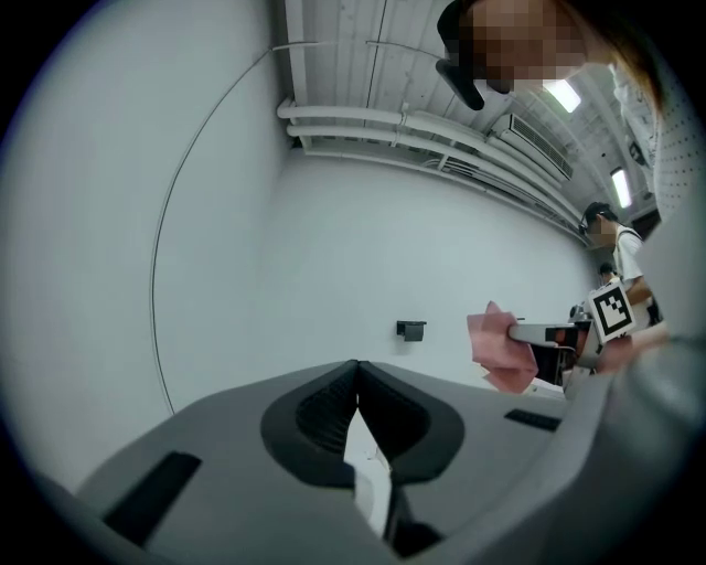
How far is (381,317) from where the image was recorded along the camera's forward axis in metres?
1.127

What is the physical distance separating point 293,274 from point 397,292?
745mm

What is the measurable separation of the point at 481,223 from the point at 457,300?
0.858 meters

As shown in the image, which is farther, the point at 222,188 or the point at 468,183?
the point at 468,183

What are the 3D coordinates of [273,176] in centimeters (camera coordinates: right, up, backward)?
(-65.3, 84.6, -111.8)

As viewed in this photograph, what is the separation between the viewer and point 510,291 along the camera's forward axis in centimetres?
127.0

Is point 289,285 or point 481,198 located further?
point 481,198

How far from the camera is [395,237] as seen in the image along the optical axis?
48.75 inches

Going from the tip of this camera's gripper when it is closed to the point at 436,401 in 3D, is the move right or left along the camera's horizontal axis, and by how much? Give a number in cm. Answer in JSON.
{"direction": "right", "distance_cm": 2.7}

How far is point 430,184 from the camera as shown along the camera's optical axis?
1377 mm

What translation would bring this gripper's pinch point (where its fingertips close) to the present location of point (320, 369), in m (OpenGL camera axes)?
(-0.029, 0.000, 0.016)

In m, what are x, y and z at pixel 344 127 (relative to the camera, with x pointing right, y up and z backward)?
(-0.082, 1.239, -1.048)

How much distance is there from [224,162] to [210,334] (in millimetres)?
854

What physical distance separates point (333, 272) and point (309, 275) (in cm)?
17.1

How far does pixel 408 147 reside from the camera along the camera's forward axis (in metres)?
1.393

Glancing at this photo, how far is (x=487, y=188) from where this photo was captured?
140.0 centimetres

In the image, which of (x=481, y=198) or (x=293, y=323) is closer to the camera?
(x=293, y=323)

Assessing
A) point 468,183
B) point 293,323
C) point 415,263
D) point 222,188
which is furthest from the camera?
point 468,183

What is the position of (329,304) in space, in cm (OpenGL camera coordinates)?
(-17.4, -15.0, -111.1)

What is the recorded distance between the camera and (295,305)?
1.088 meters

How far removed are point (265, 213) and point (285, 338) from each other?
0.933 m

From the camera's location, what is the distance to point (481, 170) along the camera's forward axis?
4.343 ft

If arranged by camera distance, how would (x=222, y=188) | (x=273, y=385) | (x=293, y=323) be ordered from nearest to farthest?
1. (x=273, y=385)
2. (x=222, y=188)
3. (x=293, y=323)

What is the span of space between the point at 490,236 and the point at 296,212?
179.5 centimetres

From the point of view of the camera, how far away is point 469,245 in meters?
1.298

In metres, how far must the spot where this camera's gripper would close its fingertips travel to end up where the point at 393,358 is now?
1.114

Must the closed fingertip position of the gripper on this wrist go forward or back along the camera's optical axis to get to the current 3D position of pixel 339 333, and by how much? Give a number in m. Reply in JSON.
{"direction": "forward", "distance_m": 0.973}
